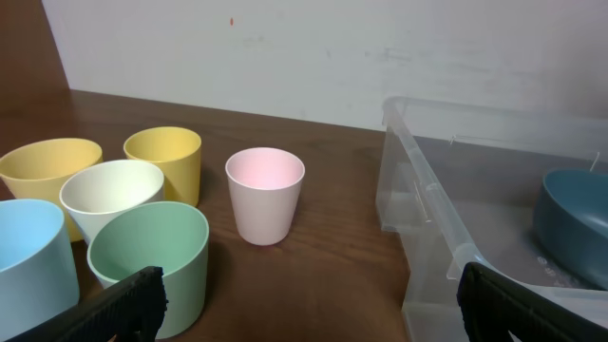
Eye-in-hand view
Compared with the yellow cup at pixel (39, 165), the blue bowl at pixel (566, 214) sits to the right in the photo.
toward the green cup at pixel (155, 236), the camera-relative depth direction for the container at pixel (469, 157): closer
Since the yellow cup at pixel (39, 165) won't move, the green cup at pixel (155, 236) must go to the left in the image to meet it.
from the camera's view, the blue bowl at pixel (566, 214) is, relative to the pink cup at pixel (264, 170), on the right.
